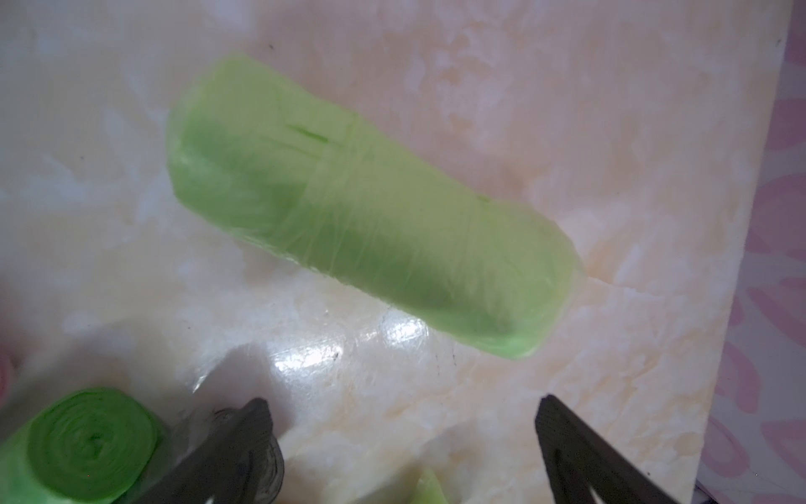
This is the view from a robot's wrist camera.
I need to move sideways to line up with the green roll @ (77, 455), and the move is 11.5 centimeters to the left.
